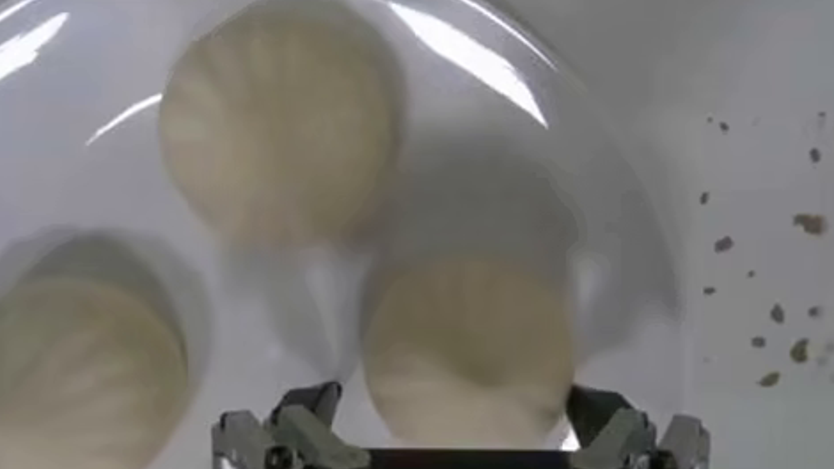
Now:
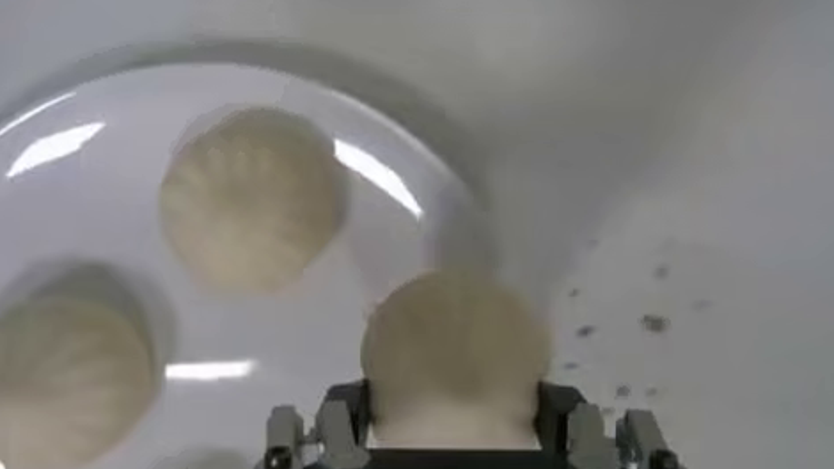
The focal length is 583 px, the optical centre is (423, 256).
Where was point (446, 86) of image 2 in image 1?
out of view
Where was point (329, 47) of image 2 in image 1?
out of view
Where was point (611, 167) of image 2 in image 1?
out of view
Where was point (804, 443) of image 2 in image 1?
out of view
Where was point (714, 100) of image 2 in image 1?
out of view
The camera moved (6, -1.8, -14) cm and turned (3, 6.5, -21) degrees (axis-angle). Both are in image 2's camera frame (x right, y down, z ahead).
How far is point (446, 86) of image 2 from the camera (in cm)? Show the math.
In image 1: out of view, so can't triangulate
Estimated depth: about 37.1 cm
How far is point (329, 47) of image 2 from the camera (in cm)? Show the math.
In image 1: out of view, so can't triangulate
Estimated depth: about 36.0 cm
